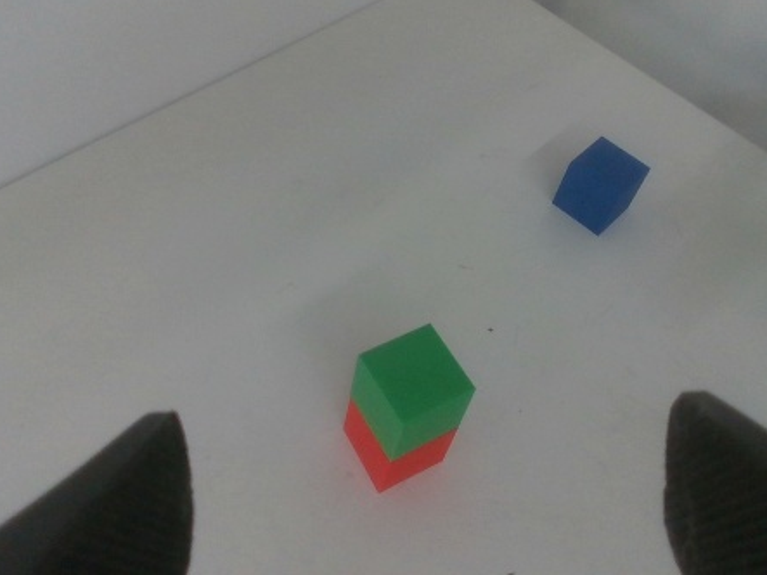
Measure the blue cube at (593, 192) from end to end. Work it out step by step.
Actual span ≈ 6.9 cm
Edge pixels: (576, 219), (622, 150)
Span in the image = √((622 - 576)² + (219 - 150)²) = 83 px
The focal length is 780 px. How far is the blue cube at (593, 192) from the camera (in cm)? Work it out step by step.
Depth = focal length · actual span / span in the image = 780 · 6.9 / 83 = 64.8 cm
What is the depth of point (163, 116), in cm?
68.7
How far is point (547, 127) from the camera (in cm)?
74.9
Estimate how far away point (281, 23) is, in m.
0.699
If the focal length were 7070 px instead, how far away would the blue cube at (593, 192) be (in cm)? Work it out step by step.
Depth = focal length · actual span / span in the image = 7070 · 6.9 / 83 = 587.7 cm
